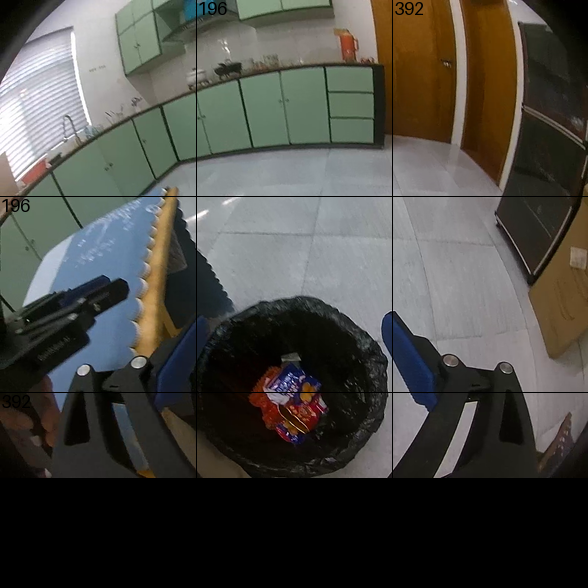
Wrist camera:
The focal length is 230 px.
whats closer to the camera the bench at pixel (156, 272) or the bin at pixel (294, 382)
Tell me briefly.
The bench sits closer.
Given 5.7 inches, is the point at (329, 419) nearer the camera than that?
No.
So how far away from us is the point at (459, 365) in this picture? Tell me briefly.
That's 2.4 inches.
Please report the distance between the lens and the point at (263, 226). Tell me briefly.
Estimated at 44.4 inches.
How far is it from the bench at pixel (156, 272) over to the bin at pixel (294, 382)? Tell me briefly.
About 16.0 inches, straight-line.
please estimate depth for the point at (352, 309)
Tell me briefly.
29.4 inches or so.
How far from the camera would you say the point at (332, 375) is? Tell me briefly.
I'd say 17.1 inches.
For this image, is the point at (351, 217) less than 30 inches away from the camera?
No.
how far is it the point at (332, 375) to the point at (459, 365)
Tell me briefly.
Roughly 17.2 inches in a straight line.
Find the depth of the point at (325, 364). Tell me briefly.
18.0 inches or so.
